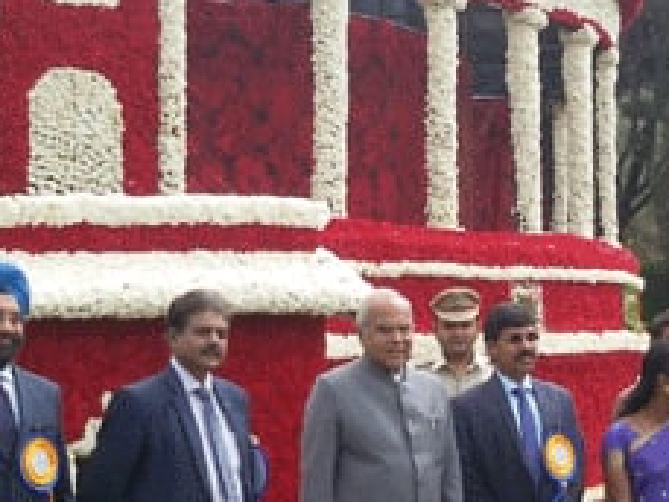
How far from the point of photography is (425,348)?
17.0m

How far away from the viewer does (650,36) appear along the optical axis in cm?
3837

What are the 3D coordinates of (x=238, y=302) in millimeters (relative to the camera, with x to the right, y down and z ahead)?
(-581, 311, 11719)

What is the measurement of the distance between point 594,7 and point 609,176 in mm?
3035

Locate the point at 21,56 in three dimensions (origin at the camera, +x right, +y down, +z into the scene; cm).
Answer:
(-249, -155, 1560)

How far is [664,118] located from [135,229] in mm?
27628

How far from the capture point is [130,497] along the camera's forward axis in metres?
6.72

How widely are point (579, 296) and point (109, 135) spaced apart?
6466mm

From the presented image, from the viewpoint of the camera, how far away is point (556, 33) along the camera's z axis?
79.1 feet

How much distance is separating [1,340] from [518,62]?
14.6 meters

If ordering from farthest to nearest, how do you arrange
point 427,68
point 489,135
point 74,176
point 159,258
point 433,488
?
point 489,135 > point 427,68 > point 74,176 > point 159,258 > point 433,488

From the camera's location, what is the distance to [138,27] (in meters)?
16.2

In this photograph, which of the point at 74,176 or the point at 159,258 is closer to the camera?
the point at 159,258

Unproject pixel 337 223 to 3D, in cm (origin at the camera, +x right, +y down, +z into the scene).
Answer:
(3, -24, 1651)

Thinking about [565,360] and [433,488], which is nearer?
[433,488]

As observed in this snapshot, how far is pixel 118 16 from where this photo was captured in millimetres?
16072

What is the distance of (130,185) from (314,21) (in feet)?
9.17

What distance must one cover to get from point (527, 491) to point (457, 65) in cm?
1408

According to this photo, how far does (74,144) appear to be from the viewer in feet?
52.1

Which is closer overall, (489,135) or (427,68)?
(427,68)

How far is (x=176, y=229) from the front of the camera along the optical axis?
40.4 ft

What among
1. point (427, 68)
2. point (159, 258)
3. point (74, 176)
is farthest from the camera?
point (427, 68)

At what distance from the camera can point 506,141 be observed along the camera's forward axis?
24.2 m
